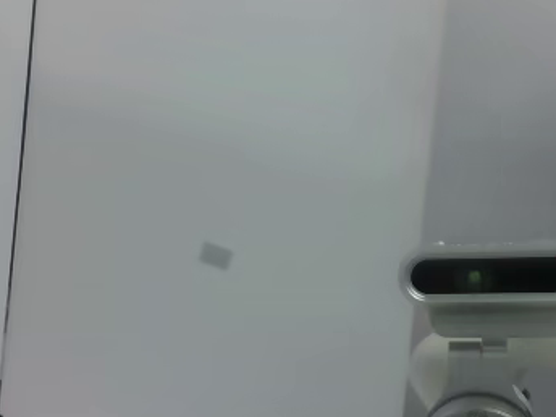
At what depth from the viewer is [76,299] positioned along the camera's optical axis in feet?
2.991

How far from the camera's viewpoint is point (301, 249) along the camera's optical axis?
0.917 meters

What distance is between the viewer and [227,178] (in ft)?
3.008

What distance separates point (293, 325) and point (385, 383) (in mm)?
101

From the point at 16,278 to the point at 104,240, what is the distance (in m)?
0.090

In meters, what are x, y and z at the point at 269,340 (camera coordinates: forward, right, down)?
(0.914, -0.008, 0.123)

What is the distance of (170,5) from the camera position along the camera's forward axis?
91.9cm

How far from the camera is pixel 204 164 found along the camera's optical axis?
0.916m

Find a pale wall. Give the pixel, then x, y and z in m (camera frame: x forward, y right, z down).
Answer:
(210, 109), at (0.918, -0.062, -0.092)

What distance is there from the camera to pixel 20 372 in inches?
35.80

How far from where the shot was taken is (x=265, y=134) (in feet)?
3.014

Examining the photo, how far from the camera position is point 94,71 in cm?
91.7

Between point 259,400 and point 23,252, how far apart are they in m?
0.261

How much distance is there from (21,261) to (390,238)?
345mm

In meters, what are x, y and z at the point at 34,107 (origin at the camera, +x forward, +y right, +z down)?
(0.916, -0.227, -0.094)
